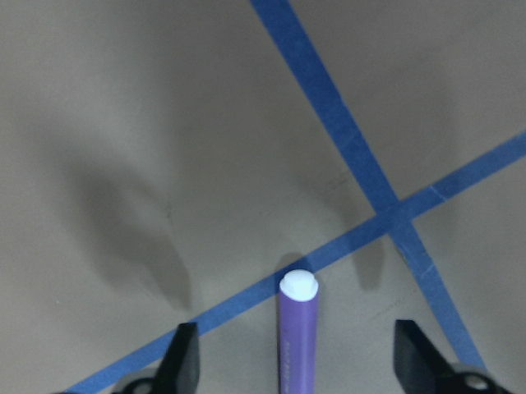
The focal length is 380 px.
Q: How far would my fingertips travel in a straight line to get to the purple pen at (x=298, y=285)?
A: ~26 millimeters.
